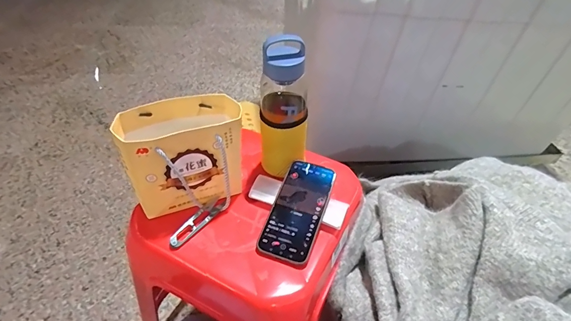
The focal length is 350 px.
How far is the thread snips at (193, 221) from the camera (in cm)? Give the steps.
Edge pixels: (170, 247), (218, 201)
Physical size parallel to the image plane: about 9.9 cm
Size in the image = sqrt((218 - 170)^2 + (247 - 201)^2) = 66 px
Depth = focal length * physical size / size in the image = 350 * 9.9 / 66 = 52.5 cm
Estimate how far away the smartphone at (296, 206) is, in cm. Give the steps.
Edge pixels: (314, 164), (278, 258)
Physical size parallel to the image plane: about 15.3 cm
Size in the image = sqrt((314 - 278)^2 + (258 - 164)^2) = 101 px
Depth = focal length * physical size / size in the image = 350 * 15.3 / 101 = 53.0 cm
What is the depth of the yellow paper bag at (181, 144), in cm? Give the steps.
Edge pixels: (115, 145), (241, 109)
Physical size parallel to the image plane: about 19.7 cm
Size in the image = sqrt((241 - 115)^2 + (145 - 109)^2) = 131 px
Depth = focal length * physical size / size in the image = 350 * 19.7 / 131 = 52.6 cm
